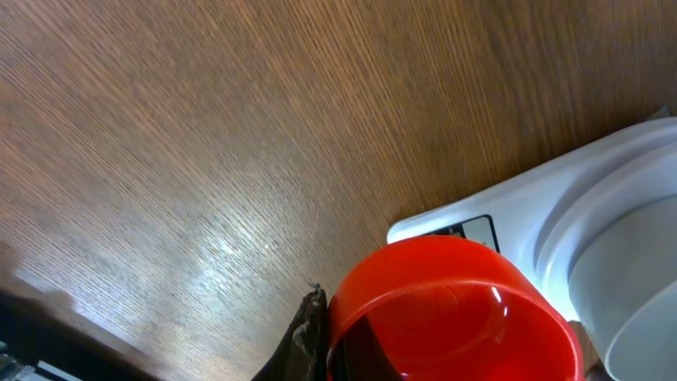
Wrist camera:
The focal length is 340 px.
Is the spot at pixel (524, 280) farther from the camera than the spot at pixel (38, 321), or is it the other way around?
The farther one is the spot at pixel (38, 321).
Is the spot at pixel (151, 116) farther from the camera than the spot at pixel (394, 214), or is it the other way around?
The farther one is the spot at pixel (394, 214).
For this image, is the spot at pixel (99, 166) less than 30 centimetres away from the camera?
yes
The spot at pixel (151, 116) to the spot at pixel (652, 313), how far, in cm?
Roughly 27.6 centimetres in a straight line.
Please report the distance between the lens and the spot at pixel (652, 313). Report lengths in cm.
17.9 centimetres, roughly.
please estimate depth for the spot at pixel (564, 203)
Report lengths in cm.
Its depth is about 20.0 centimetres.
